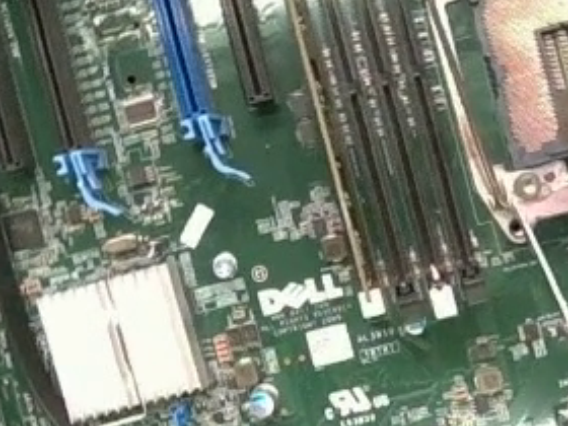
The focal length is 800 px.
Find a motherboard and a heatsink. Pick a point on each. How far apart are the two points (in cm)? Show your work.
Motherboard: at (398, 116), depth ≈ 24.7 cm
Heatsink: at (118, 333), depth ≈ 24.9 cm
Gap across the image ≈ 11.0 cm
Depth gap = 24.9 − 24.7 = 0.2 cm
Straight-line distance = √(gap across the image² + depth gap²) = √(11.0² + 0.2²) = 11.0 cm
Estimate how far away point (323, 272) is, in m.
0.255
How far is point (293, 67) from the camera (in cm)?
25.3
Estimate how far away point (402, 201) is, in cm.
25.0
